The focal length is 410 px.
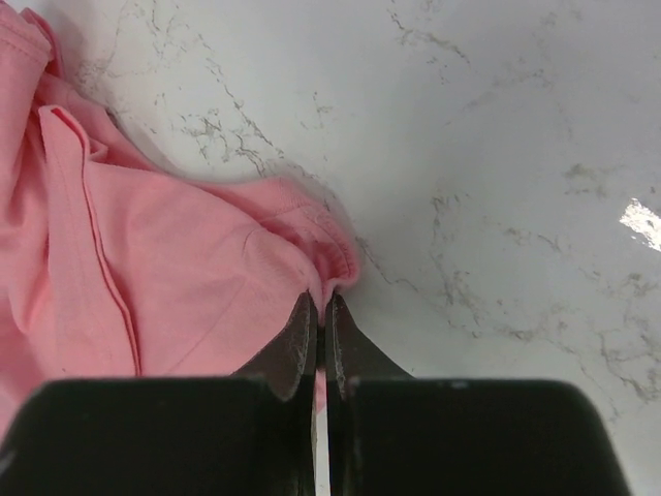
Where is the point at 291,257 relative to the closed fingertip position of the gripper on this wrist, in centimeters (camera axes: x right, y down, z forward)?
(-1.2, -1.8, 0.3)

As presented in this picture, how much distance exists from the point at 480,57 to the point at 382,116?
3.4 cm

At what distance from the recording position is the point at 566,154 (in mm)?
112

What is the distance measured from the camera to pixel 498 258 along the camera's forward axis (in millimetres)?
125

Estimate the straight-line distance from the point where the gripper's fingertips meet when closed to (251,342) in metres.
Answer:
0.044

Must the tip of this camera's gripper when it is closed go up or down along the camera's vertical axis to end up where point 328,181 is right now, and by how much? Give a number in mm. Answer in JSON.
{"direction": "up", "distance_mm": 46}

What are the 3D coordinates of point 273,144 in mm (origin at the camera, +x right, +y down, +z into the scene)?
(-22, -41, 158)

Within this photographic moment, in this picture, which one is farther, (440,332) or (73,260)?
(73,260)

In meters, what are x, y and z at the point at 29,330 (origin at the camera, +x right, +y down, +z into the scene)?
(-0.200, 0.054, 0.267)

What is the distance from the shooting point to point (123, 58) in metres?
0.191

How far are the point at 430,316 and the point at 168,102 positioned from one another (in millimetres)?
146

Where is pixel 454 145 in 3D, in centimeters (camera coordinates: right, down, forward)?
(3.9, -3.3, 12.6)

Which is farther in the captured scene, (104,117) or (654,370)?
(104,117)

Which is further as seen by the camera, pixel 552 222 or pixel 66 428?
pixel 552 222

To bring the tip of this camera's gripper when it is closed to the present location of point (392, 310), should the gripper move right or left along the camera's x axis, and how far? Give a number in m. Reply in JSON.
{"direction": "right", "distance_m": 0.025}

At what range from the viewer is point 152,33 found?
17.9 centimetres

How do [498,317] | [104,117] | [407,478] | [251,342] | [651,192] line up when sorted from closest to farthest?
[407,478] → [651,192] → [498,317] → [251,342] → [104,117]

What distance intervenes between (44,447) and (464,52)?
13.2 centimetres

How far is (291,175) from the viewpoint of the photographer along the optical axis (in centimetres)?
15.6

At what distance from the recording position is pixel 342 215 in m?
0.149

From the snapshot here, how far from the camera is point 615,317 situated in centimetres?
11.3

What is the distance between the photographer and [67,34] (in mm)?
207

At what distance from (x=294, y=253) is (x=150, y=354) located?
107 millimetres

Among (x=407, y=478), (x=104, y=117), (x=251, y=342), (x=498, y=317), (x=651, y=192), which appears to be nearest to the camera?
(x=407, y=478)

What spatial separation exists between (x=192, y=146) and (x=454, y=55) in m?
0.115

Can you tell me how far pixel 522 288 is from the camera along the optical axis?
0.405 ft

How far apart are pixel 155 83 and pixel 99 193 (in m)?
0.057
